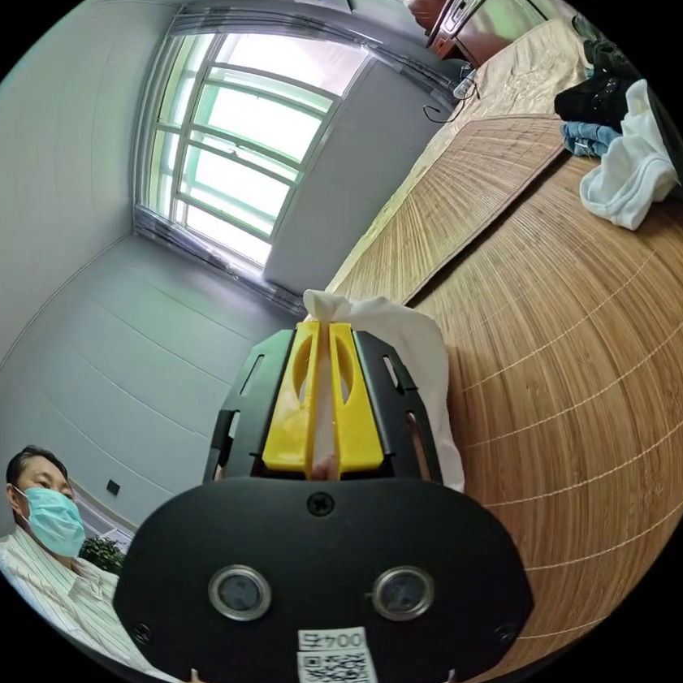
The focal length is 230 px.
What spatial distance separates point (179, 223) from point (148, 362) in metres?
1.737

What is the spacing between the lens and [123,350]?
146.3 cm

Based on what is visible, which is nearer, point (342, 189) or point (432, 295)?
point (432, 295)

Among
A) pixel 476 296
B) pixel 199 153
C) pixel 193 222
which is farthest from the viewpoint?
pixel 193 222

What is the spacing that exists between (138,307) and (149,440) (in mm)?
1311

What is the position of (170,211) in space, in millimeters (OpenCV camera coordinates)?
(-1986, -1524, 1922)

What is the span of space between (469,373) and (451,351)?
0.160 feet

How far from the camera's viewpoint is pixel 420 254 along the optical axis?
0.470 m

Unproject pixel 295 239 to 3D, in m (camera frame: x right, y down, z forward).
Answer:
(-0.446, -0.991, 2.046)

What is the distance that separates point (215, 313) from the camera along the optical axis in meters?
2.156

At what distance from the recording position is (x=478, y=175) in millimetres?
370

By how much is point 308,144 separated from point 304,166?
0.206m

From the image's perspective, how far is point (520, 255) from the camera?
0.224 meters

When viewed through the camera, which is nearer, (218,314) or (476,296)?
(476,296)

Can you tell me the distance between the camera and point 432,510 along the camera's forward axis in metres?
0.044

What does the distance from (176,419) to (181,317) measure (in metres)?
1.021

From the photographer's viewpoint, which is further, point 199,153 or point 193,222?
point 193,222

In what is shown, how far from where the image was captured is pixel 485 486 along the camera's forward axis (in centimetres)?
14.9

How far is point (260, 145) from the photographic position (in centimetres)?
143.3

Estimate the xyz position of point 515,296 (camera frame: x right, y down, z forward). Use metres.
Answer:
(0.202, -0.051, 0.216)

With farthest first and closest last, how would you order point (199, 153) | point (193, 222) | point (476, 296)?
point (193, 222) → point (199, 153) → point (476, 296)

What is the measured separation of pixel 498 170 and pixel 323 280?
6.913ft

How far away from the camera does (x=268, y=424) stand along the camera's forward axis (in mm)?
69
